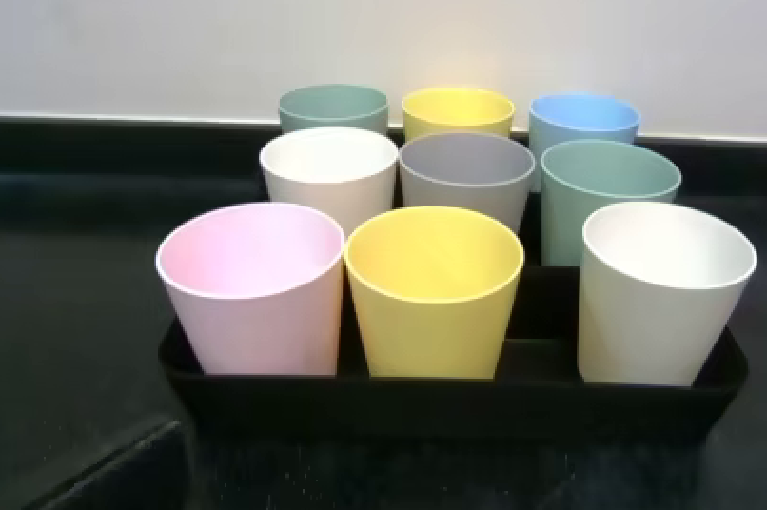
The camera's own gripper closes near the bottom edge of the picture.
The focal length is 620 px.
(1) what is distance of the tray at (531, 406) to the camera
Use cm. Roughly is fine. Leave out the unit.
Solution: 26
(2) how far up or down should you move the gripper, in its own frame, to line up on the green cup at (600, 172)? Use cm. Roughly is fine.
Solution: down by 3
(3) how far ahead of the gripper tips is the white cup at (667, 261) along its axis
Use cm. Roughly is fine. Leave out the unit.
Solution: 20
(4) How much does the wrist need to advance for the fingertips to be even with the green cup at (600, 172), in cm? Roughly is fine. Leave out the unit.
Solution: 29
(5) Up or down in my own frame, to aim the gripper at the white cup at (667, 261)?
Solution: down
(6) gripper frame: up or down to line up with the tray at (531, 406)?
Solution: down
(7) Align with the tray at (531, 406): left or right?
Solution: right
